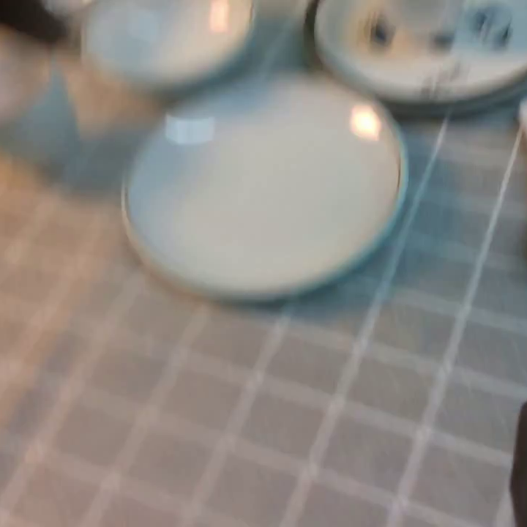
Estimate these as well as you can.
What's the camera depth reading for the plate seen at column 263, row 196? 0.429 metres
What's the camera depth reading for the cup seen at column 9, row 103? 0.435 metres
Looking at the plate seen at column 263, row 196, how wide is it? 0.180 metres
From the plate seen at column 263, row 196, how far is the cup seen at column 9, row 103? 0.177 metres
